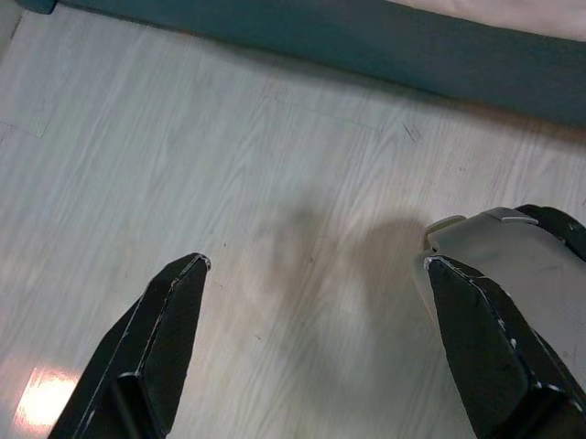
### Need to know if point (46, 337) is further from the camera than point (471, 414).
yes

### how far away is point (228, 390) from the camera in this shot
roughly 458 mm

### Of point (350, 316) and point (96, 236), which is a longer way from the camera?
point (96, 236)

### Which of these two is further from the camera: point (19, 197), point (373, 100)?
point (19, 197)

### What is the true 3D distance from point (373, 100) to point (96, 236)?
roughly 435 mm

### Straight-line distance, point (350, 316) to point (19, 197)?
roughly 552 mm

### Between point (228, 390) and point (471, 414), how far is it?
roughly 426 mm

